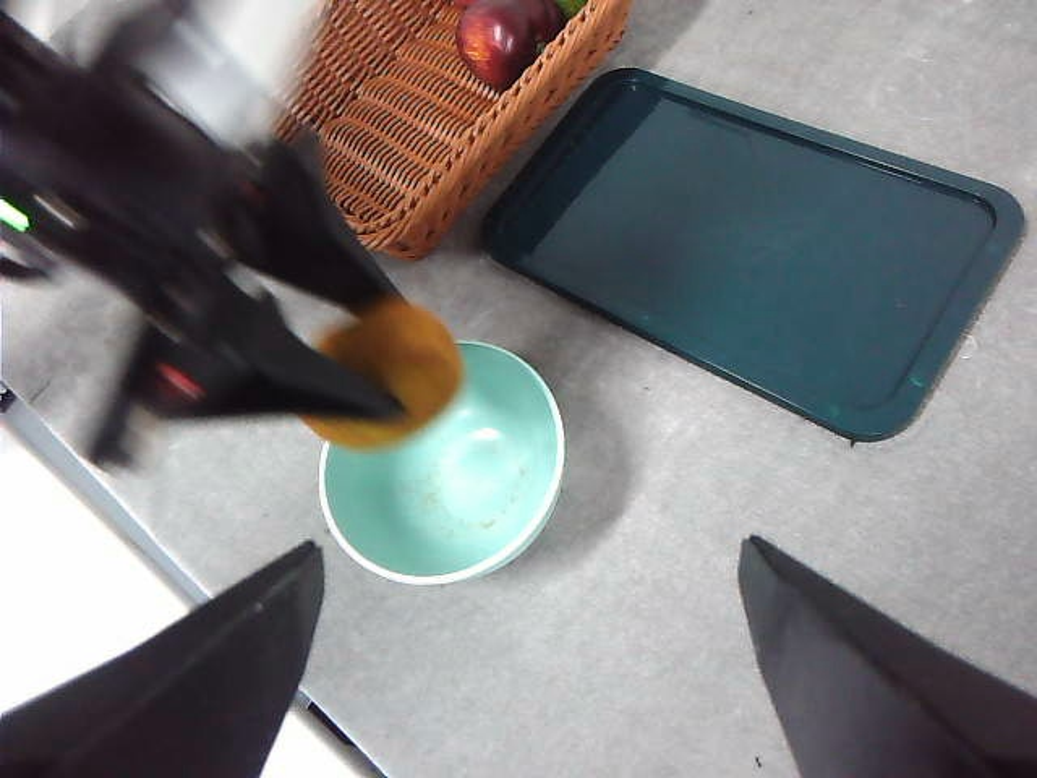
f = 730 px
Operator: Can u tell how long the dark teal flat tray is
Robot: 0.271 m
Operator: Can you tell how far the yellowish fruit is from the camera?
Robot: 0.268 m
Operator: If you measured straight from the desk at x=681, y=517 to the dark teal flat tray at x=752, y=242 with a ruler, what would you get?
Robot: 0.163 m
